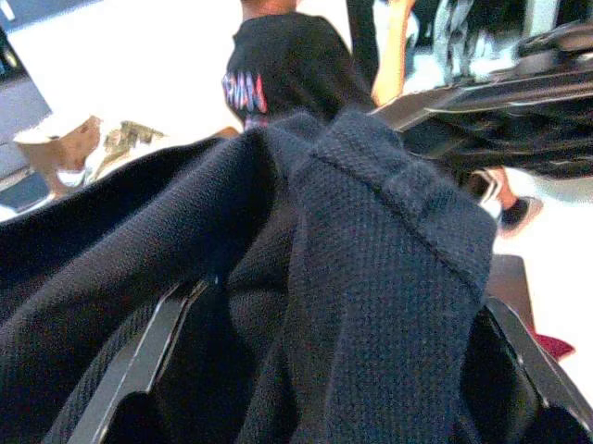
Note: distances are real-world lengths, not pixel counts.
Operator: How far from pixel 485,215 is pixel 184,256? No need to be exact.
Robot: 3 inches.
Operator: Give me the range from the camera to pixel 115,239. No need to be exact.
Robot: 4 inches.
Operator: Let me know the depth of pixel 485,215. No need to be exact.
Robot: 3 inches.
